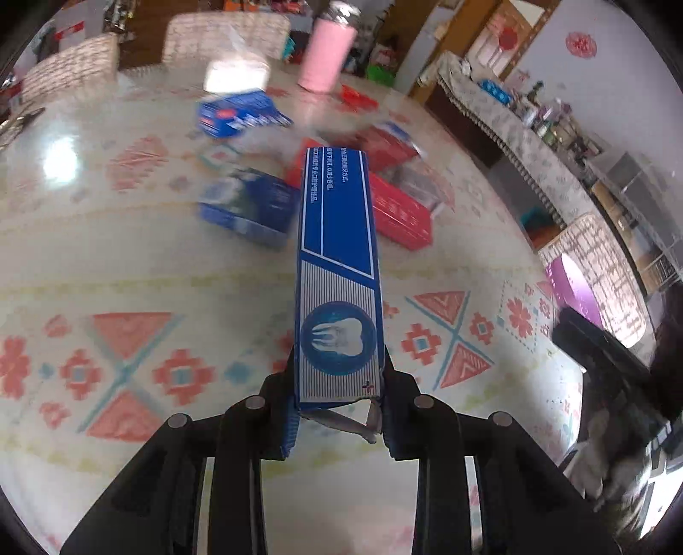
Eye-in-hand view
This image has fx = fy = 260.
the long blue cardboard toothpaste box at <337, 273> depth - 99 mm
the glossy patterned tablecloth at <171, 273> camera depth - 152 mm
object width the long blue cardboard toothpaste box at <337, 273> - 32 mm
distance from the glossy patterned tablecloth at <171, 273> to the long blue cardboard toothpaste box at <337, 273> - 126 mm
